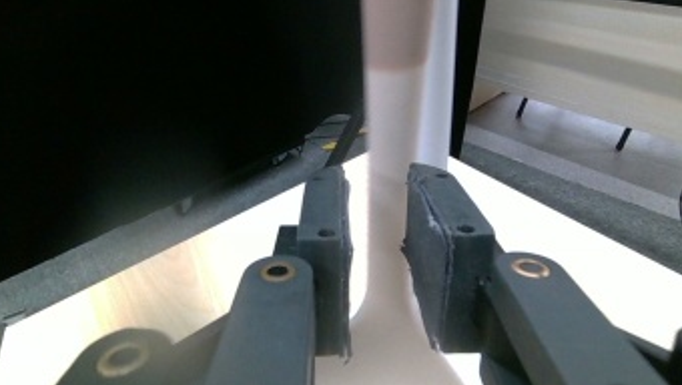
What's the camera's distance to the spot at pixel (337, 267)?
0.08 m.

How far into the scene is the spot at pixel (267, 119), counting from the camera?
1.36 m.

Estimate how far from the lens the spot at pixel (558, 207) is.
1.48 m.

